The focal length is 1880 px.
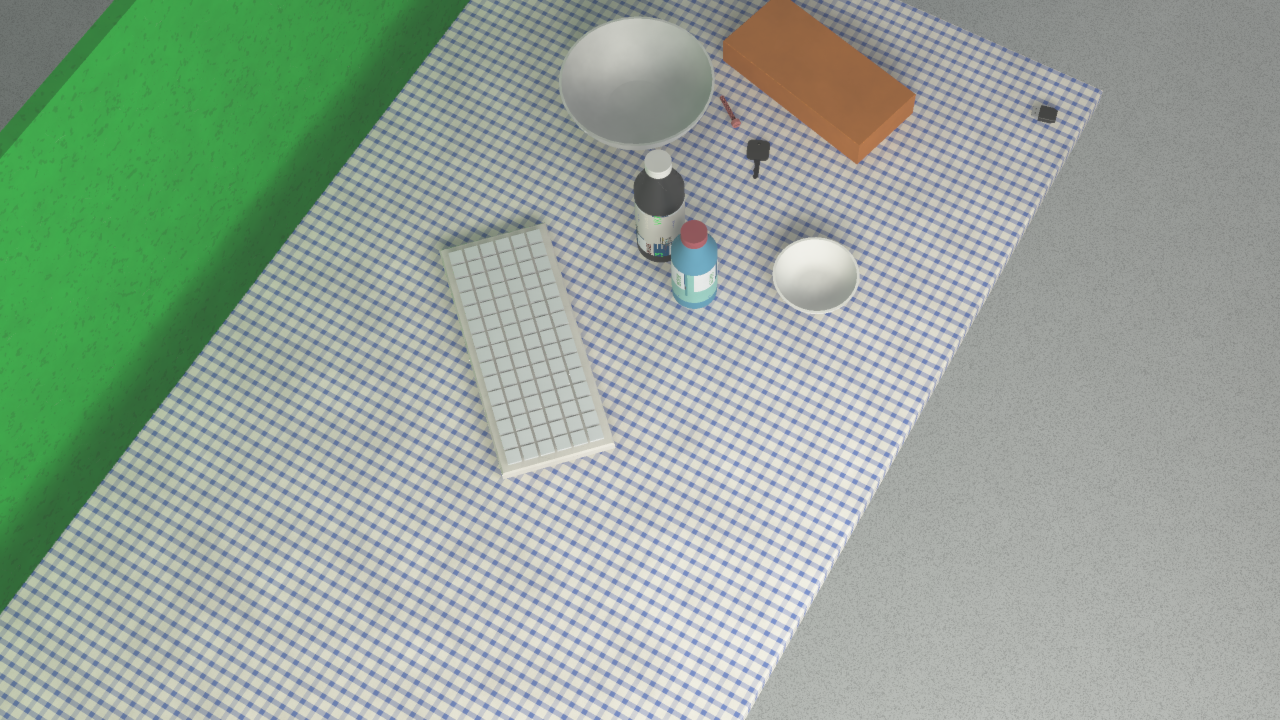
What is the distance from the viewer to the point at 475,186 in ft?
7.440

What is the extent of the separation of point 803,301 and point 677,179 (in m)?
0.215

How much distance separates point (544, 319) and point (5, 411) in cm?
60.1

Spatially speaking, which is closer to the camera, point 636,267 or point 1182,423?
point 636,267

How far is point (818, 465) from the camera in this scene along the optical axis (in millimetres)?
2092

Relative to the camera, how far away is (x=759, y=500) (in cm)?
207.6

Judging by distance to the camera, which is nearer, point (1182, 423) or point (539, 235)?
point (539, 235)

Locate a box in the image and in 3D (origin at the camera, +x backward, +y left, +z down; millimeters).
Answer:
[818, 78], at (-2272, -216, -341)

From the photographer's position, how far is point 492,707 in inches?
77.98

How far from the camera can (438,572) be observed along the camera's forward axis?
2050 mm

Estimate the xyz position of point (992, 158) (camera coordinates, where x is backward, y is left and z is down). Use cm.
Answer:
(-226.4, -42.5, -24.3)

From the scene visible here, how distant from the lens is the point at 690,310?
218.4 cm

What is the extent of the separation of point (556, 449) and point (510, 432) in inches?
2.22

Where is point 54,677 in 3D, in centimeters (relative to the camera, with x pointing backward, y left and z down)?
(-201.0, 62.7, 34.0)

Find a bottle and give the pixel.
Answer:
(694, 266)

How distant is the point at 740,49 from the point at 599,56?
0.174 metres

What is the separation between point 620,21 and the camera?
2.299m

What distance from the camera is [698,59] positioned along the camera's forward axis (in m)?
2.289

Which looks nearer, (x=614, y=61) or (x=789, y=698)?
(x=614, y=61)
